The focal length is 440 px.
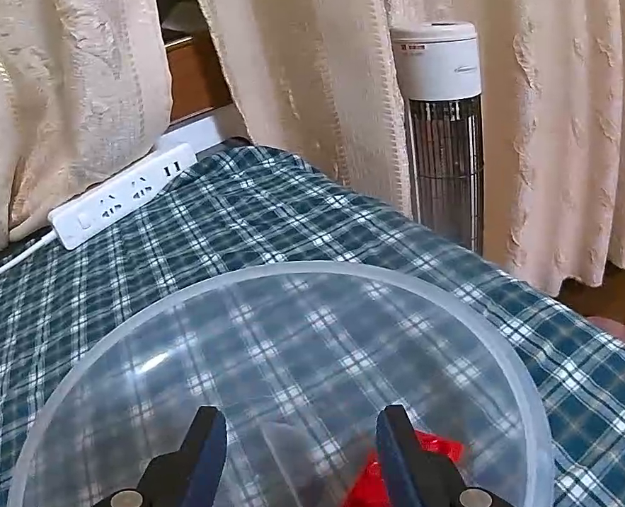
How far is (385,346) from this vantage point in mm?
218

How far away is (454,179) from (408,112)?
14.1 centimetres

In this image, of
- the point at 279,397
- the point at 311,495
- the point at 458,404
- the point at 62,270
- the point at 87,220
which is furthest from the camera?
the point at 87,220

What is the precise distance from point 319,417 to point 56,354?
206 millimetres

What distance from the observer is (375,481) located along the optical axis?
0.443 feet

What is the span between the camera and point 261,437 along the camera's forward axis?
187 millimetres

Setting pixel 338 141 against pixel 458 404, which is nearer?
pixel 458 404

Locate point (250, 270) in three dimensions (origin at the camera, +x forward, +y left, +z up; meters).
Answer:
(0.243, 0.035, -0.009)

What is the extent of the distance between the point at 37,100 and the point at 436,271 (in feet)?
1.631

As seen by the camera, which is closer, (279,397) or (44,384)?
(279,397)

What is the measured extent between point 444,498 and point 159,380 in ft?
0.634

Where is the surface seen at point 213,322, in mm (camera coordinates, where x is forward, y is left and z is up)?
(243, 57, -39)

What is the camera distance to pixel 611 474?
0.409ft

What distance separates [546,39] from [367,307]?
788mm

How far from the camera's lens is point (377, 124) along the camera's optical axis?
1.694ft

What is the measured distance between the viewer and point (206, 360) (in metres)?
0.238

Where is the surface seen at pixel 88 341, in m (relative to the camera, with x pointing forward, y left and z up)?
(0.275, 0.159, -0.059)

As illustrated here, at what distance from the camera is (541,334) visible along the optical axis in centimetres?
19.6

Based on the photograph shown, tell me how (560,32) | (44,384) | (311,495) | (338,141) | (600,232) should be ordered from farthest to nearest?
1. (600,232)
2. (560,32)
3. (338,141)
4. (44,384)
5. (311,495)

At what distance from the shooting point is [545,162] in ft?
2.690

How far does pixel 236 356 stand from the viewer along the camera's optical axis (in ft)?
0.772

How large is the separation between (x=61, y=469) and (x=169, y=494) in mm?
148
